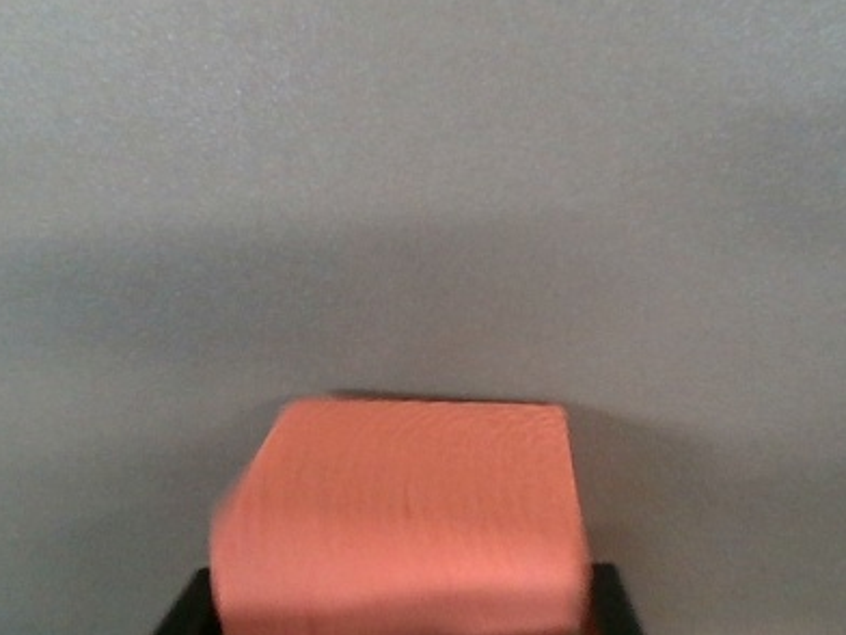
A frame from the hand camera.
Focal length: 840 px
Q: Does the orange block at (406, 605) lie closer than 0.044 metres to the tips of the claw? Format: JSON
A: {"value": true}
